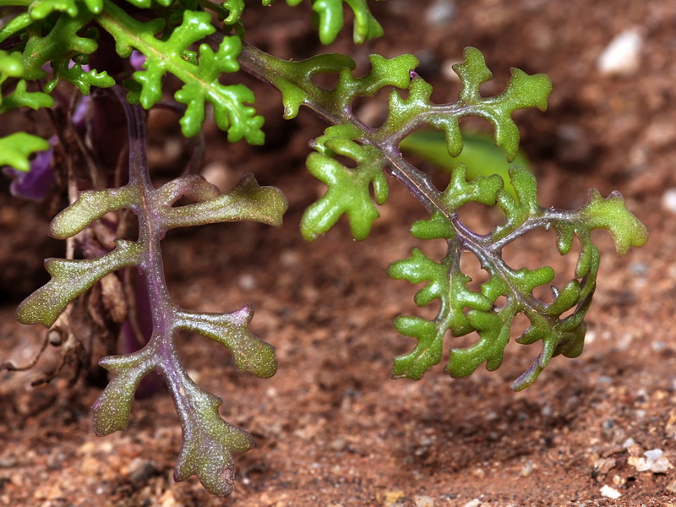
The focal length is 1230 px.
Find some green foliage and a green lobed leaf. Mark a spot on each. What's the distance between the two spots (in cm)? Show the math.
Green foliage: pixel (166, 317), depth ≈ 10.6 cm
Green lobed leaf: pixel (504, 279), depth ≈ 10.5 cm
Offset across the image ≈ 2.9 cm
Depth offset = 10.6 - 10.5 = 0.1 cm
Distance = sqrt(offset across the image^2 + depth offset^2) = sqrt(2.9^2 + 0.1^2) = 2.9 cm
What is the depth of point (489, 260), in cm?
10.5
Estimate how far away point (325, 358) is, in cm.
15.0
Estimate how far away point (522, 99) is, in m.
0.109
